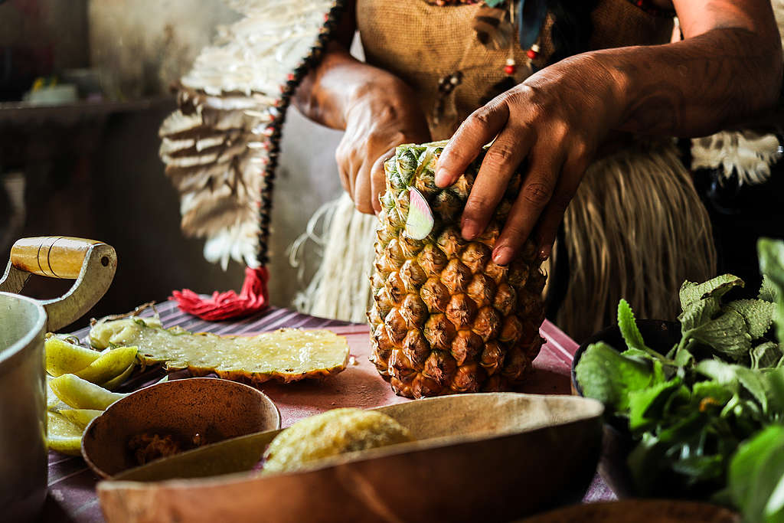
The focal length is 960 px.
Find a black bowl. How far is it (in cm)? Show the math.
Pixel: (614, 428)
Edge pixels: (609, 486), (639, 320)
Size in pixels = sqrt((639 - 609)^2 + (486 - 320)^2) = 169 px
Actual size: about 8.9 cm
Depth = focal length * actual size / size in pixels = 960 * 8.9 / 169 = 50.6 cm
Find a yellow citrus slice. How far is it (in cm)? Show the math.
Pixel: (83, 393)
Edge pixels: (50, 384), (124, 397)
Size in pixels = sqrt((124 - 50)^2 + (397 - 384)^2) = 75 px
Actual size: about 5.0 cm
Depth = focal length * actual size / size in pixels = 960 * 5.0 / 75 = 64.0 cm
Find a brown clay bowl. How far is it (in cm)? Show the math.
Pixel: (175, 419)
Edge pixels: (82, 439), (271, 400)
Size in pixels = sqrt((271 - 82)^2 + (439 - 400)^2) = 193 px
Actual size: about 12.0 cm
Depth = focal length * actual size / size in pixels = 960 * 12.0 / 193 = 59.7 cm
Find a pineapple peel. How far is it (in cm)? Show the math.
Pixel: (231, 351)
Edge pixels: (90, 337), (347, 361)
Size in pixels = sqrt((347 - 90)^2 + (361 - 337)^2) = 258 px
Actual size: about 20.1 cm
Depth = focal length * actual size / size in pixels = 960 * 20.1 / 258 = 74.8 cm
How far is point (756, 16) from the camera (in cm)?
86.3
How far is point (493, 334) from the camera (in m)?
0.672
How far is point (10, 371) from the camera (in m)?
0.493
